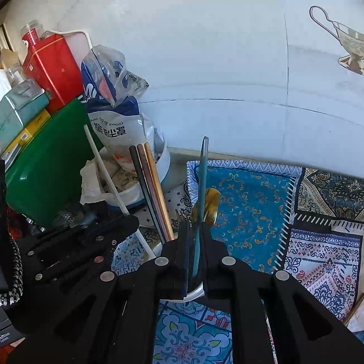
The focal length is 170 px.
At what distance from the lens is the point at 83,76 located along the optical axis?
0.183 m

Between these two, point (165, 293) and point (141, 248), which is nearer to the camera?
point (165, 293)

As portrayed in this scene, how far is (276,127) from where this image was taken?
240mm

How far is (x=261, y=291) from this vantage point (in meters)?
0.060

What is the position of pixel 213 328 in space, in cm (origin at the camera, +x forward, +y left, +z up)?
(19.8, -4.6, -23.2)

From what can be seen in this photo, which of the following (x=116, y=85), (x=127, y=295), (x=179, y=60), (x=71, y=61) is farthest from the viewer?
(x=71, y=61)

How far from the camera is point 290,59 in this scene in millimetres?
146

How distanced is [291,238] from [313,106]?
22.2 centimetres

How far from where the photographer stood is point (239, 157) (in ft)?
1.086

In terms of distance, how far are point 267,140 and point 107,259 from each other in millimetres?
290

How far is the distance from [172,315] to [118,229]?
20.6cm

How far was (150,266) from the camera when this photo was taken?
72mm

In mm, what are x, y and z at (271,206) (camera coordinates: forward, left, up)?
(297, -170, -46)

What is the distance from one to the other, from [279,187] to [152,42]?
13.97 inches

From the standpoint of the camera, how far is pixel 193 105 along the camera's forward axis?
0.286 metres

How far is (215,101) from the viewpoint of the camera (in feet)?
0.850

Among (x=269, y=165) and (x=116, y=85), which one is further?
(x=269, y=165)
